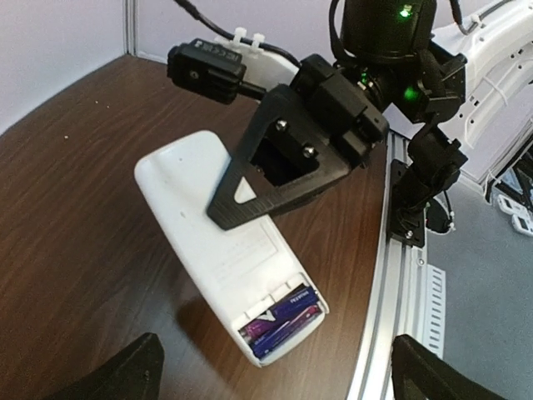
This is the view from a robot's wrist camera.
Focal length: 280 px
Prompt: What's the camera's distance to the purple-blue battery @ (263,346) (centimetres)? Digits only.
Response: 13.4

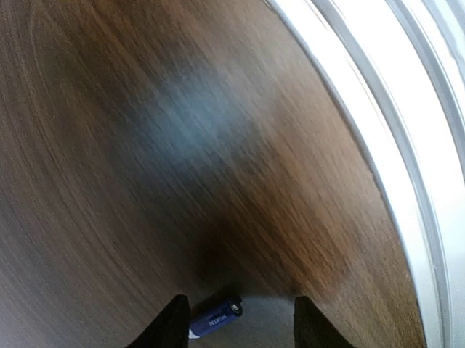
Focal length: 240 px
Prompt: What's the camera's distance to the purple-blue battery (centimetres)? Digits only.
Response: 9.8

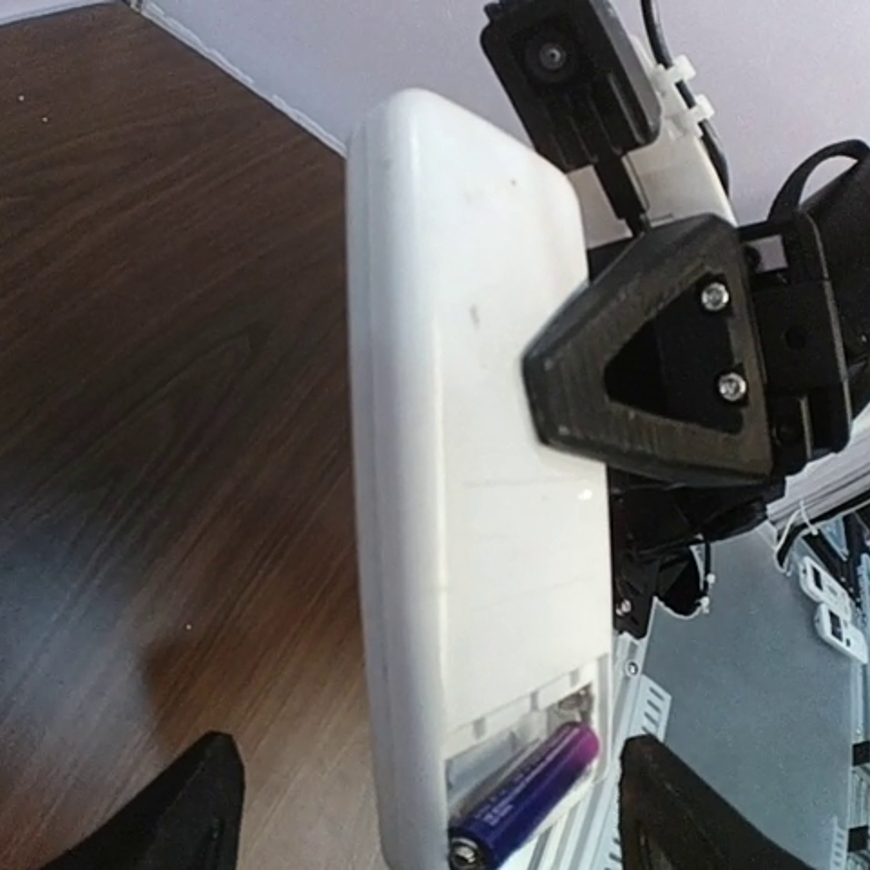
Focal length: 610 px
Prompt: What's the camera's distance to the purple-blue battery (centimetres)? Digits only.
Response: 7.9

